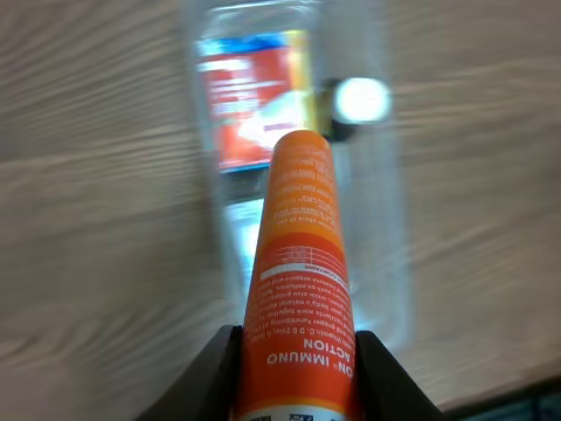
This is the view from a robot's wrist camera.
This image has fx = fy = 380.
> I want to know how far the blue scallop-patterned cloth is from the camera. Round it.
I can't tell, because I don't see any blue scallop-patterned cloth.
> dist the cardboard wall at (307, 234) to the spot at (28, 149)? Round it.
I can't find the cardboard wall in this picture.
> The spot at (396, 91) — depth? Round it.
37 centimetres
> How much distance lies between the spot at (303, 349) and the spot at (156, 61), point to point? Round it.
34 centimetres
